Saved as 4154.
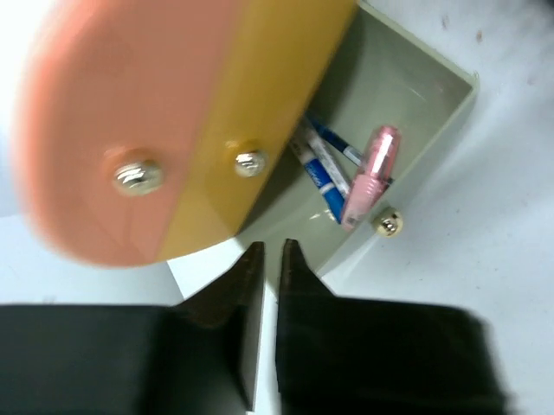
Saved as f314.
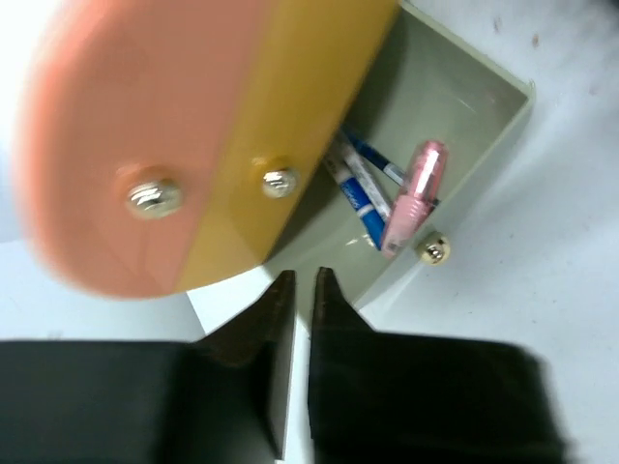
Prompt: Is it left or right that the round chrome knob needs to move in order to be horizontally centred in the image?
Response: right

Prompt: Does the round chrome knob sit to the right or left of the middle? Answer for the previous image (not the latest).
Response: left

